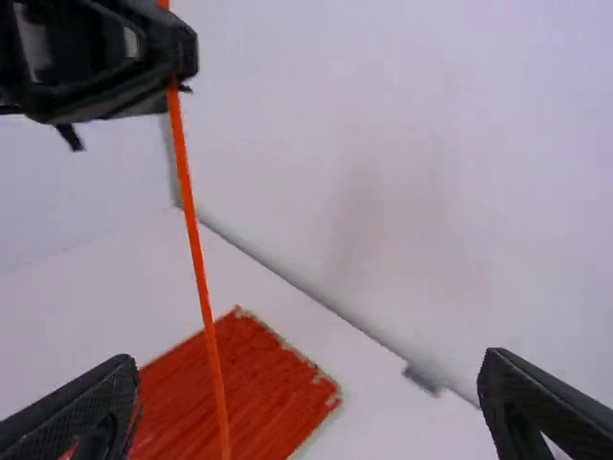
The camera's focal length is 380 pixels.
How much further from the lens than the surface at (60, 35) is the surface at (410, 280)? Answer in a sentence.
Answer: The surface at (410, 280) sits 45.1 centimetres further back.
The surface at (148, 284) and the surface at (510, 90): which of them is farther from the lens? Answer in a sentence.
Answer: I'd go with the surface at (148, 284).
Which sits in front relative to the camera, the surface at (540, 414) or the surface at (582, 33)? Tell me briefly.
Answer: The surface at (540, 414), it seems.
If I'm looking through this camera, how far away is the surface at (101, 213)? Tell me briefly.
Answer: 85.2 centimetres.
